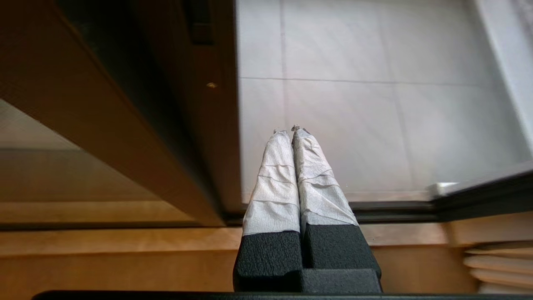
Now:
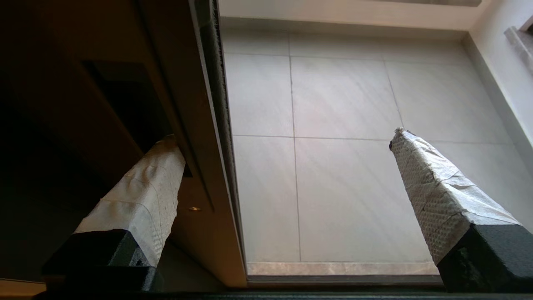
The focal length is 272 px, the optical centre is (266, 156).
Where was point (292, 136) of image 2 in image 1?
[283, 78]
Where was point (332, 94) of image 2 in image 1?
[322, 36]
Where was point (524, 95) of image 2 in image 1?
[508, 37]
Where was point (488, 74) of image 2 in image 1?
[478, 16]
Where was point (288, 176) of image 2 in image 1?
[279, 116]
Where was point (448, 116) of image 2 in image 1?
[433, 58]
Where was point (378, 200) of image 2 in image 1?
[362, 138]
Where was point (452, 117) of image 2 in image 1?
[438, 60]
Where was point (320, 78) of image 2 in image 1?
[311, 20]
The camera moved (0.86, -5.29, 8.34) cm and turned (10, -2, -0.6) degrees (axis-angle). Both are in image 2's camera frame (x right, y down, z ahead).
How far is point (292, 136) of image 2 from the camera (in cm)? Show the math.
In image 1: (283, 78)
Lens distortion: small
Corrected for the turn = (283, 78) rotated by (-10, 2, 0.6) degrees = (292, 127)
Parallax in y = 127 - 136 = -9 px, too small to triangulate
Depth ≈ 139.5 cm
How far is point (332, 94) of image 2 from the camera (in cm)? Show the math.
In image 1: (322, 36)
Lens distortion: small
Corrected for the turn = (322, 36) rotated by (-10, 2, 0.6) degrees = (329, 89)
Parallax in y = 89 - 94 = -5 px, too small to triangulate
Depth ≈ 154.0 cm
